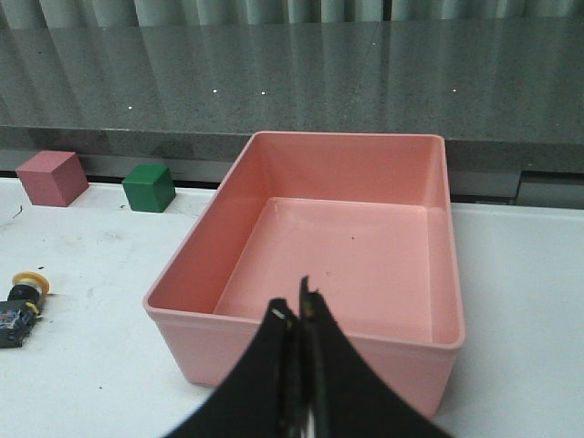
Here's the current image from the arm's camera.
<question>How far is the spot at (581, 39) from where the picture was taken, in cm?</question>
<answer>Its depth is about 83.4 cm.</answer>
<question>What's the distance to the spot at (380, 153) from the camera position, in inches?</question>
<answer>It's about 22.2 in away.</answer>
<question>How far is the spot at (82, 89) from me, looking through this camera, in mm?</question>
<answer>810 mm, roughly.</answer>
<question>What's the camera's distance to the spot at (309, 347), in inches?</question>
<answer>That's 3.6 in.</answer>
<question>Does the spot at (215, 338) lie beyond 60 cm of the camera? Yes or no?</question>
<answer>No.</answer>
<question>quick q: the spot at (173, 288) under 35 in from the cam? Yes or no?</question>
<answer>Yes.</answer>
